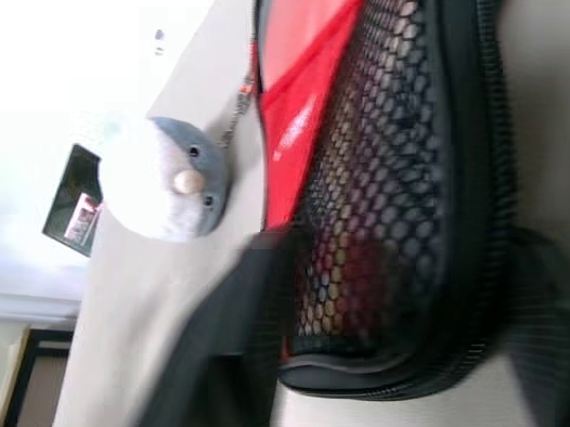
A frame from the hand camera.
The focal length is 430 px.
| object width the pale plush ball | 83 millimetres |
